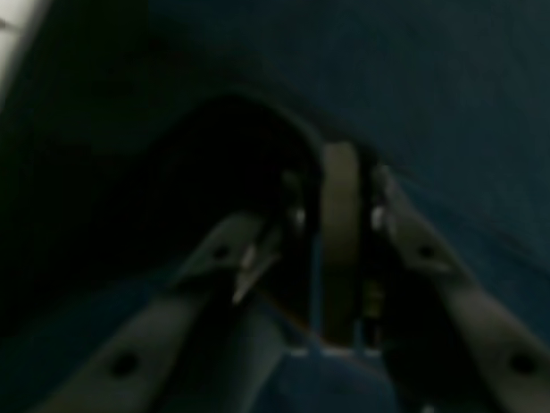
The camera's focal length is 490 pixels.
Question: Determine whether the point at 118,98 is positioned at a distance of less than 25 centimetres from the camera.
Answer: yes

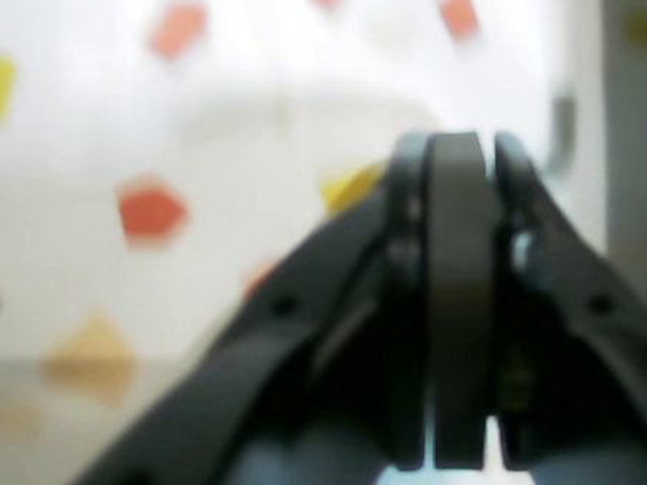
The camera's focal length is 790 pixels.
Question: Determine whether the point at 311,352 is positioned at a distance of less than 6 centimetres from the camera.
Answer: no

